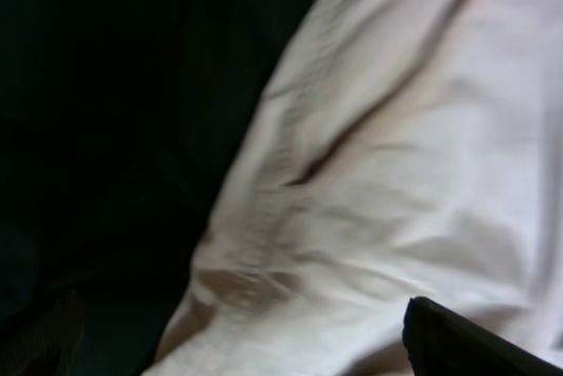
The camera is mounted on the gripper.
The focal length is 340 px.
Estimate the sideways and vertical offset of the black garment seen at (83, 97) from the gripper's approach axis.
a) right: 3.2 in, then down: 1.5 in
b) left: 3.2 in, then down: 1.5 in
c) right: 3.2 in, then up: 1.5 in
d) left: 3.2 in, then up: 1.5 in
d)
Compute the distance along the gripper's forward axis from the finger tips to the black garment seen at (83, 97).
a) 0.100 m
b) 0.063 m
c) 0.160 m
a)
